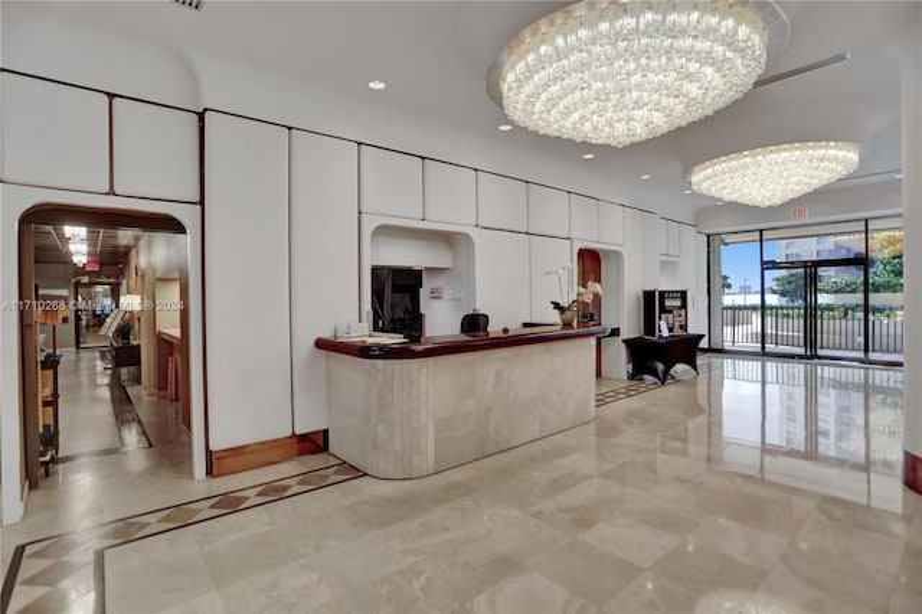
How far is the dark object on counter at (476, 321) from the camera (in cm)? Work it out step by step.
Opposite edges: (460, 323), (489, 323)
Actual size ~ 37.3 cm
Size in the image = 489 - 460 = 29 px
Focal length ~ 450 px
Distance = focal length * actual size / size in the image = 450 * 37.3 / 29 = 578.8 cm
